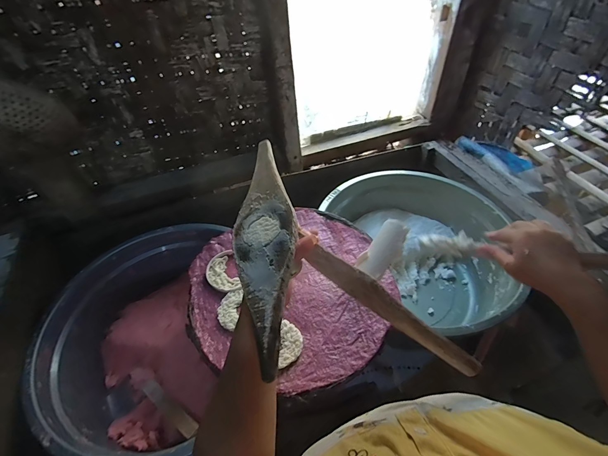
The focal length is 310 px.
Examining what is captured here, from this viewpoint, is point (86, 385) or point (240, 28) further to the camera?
point (240, 28)

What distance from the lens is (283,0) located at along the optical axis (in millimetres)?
584

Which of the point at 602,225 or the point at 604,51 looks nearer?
the point at 604,51

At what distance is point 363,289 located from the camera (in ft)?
1.116

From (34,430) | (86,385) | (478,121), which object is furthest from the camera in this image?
(478,121)

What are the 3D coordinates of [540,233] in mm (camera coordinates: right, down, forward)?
(300, 7, 397)

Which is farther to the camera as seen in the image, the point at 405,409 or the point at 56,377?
the point at 56,377

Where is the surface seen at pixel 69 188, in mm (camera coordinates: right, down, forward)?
(-478, -81, 635)

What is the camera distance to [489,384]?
72.4 centimetres

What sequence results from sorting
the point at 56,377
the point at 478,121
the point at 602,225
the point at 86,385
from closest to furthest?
the point at 56,377, the point at 86,385, the point at 602,225, the point at 478,121

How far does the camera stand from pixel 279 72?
668 mm

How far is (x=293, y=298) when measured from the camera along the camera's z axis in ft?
1.756

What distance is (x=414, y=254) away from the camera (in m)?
0.755

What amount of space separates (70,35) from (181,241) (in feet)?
1.437

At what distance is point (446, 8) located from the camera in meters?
0.764

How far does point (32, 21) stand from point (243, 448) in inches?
30.18

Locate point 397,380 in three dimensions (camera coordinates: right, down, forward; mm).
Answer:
(180, 293, 599)

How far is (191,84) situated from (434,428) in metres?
0.783

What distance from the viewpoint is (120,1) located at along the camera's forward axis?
0.587m

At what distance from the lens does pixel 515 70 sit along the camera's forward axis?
760 millimetres

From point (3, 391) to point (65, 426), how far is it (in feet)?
0.307

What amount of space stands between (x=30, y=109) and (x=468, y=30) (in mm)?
964

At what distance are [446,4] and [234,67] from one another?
1.762 ft
